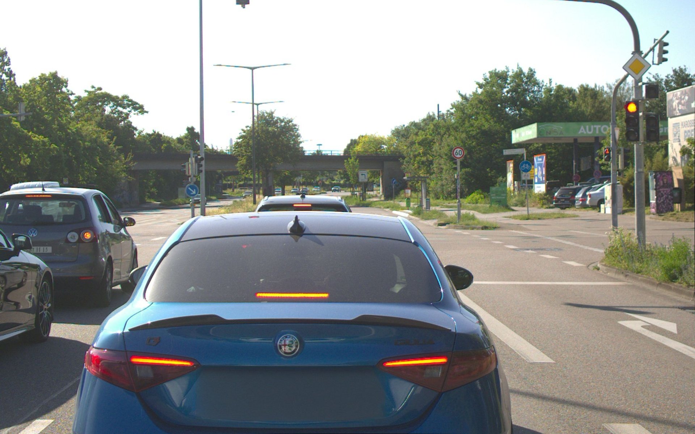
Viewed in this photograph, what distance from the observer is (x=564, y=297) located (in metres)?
18.8

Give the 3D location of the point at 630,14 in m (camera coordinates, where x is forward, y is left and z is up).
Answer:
(24.42, -5.63, 3.88)

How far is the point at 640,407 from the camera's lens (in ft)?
29.5

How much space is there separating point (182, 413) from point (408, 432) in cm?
84

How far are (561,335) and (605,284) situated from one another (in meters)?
7.48

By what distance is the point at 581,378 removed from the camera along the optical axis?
10477 millimetres

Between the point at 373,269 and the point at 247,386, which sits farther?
the point at 373,269

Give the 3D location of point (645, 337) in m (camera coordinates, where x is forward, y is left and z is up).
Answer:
(13.57, -3.29, -1.35)

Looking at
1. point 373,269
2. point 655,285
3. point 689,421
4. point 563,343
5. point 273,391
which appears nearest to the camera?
point 273,391

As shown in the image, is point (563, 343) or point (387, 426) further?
point (563, 343)

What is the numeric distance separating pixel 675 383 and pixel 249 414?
6.51m

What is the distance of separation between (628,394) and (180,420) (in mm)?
5735

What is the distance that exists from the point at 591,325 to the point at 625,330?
65 centimetres

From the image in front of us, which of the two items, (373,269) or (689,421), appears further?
(689,421)

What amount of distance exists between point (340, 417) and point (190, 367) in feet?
1.92

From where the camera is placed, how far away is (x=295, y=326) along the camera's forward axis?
466 centimetres

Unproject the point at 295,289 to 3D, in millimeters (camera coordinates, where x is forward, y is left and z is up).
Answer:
(4642, 187, -285)

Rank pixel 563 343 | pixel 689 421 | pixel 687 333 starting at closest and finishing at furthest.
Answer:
pixel 689 421, pixel 563 343, pixel 687 333

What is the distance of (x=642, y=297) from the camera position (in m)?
18.6

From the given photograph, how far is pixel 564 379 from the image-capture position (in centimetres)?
1024

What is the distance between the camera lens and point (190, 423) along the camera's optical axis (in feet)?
15.1

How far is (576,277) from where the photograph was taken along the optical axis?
22474 mm

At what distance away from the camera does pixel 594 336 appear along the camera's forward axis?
1358 cm
